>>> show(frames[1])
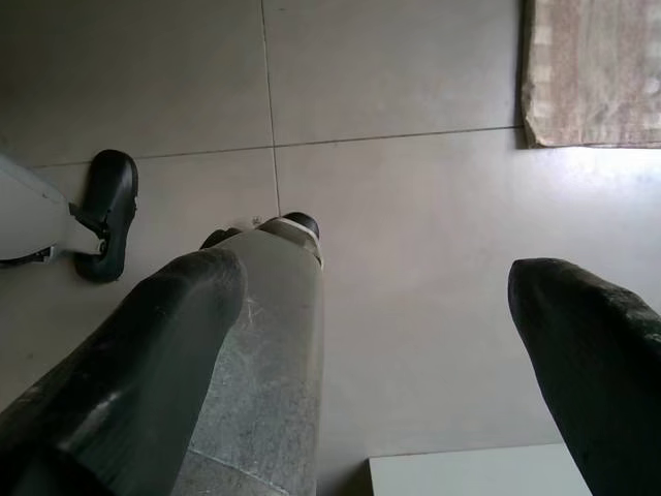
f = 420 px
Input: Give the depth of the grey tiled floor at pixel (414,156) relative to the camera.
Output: 0.61 m.
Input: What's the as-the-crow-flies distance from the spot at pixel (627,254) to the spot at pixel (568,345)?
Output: Best guess: 0.68 m.
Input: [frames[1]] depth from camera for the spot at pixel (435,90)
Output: Estimated at 0.60 m.
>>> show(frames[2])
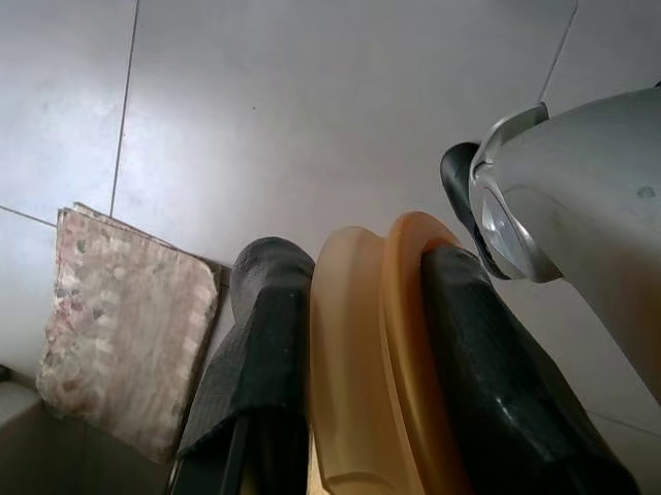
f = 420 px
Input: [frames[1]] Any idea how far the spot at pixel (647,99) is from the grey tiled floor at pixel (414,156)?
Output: 0.35 m or so.
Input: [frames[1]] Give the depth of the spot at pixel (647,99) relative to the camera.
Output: About 0.60 m.
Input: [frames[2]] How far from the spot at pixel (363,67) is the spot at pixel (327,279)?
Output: I'd say 0.55 m.
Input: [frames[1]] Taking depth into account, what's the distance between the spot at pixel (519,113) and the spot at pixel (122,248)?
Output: Somewhere around 0.62 m.
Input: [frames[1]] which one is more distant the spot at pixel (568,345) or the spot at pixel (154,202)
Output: The spot at pixel (154,202) lies farther out.
